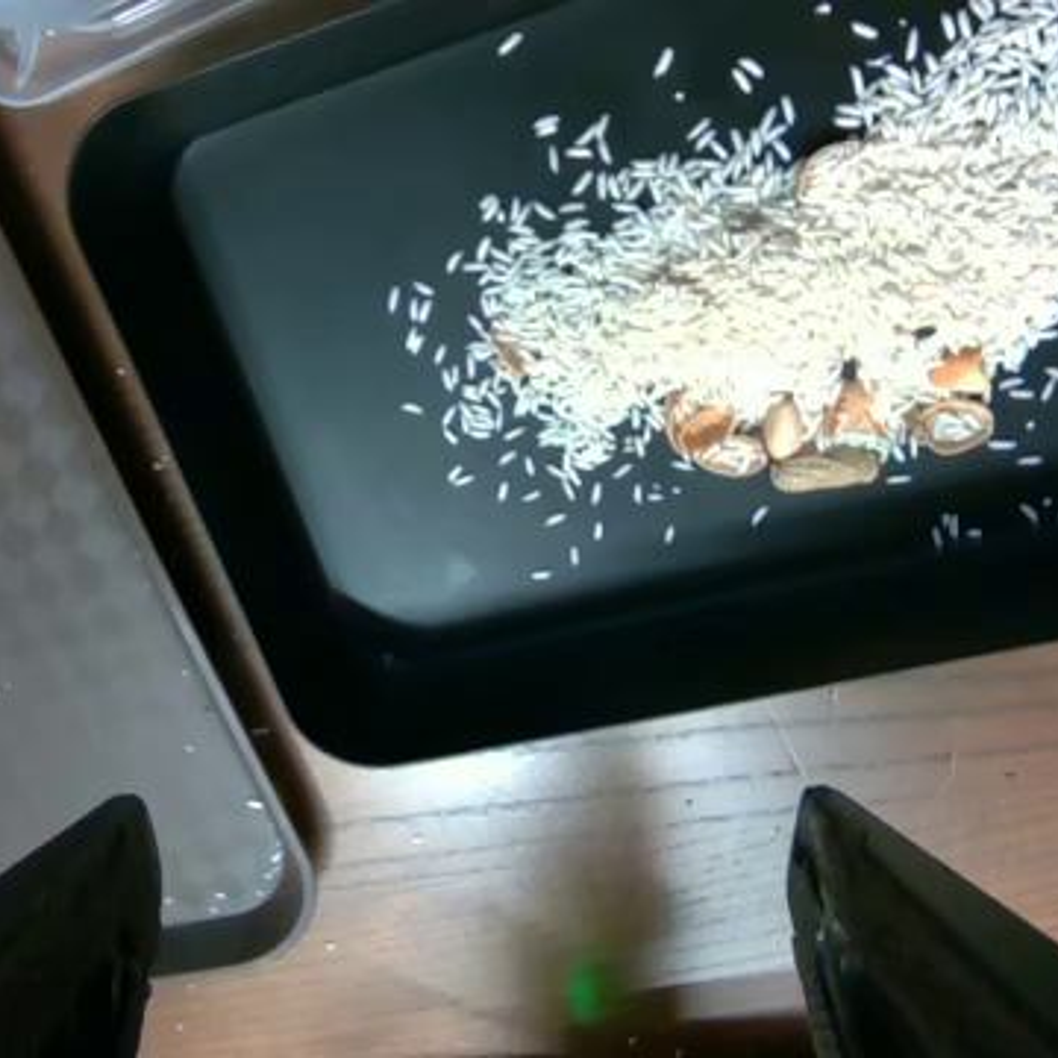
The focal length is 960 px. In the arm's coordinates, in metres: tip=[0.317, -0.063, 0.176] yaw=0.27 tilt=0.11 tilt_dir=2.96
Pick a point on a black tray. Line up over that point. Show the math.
Black tray: at (277, 180)
Spot straight below the gripper: (524, 402)
Error right in the image ≈ -0.067 m
Error up in the image ≈ 0.058 m
Image right, in the arm's axes = (cos(yaw), sin(yaw)) = (cos(0.27), sin(0.27)) = (0.964, 0.267)
Image up, in the arm's axes = (-sin(yaw), cos(yaw)) = (-0.267, 0.964)
Move = error right * image right + error up * image up = -0.067 * (0.964, 0.267) + 0.058 * (-0.267, 0.964) = (-0.080, 0.038) m
Goal = tip + move = (0.317, -0.063) + (-0.080, 0.038) = (0.237, -0.025) m
Distance to move = sqrt((-0.080)^2 + 0.038^2) = 0.089 m
Lined up before the move (within 0.02 m)? 0.089 >= 0.02, so no
